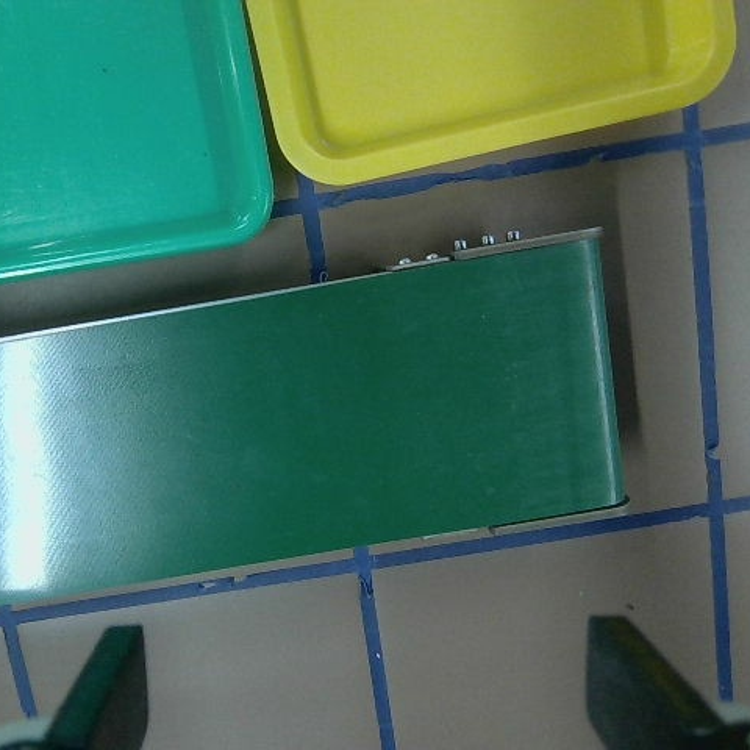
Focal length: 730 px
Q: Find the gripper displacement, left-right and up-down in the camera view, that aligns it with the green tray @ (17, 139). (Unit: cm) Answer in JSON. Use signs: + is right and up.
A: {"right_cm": -18.7, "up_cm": 16.7}
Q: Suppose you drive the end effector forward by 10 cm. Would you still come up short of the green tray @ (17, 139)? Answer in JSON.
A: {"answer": true}
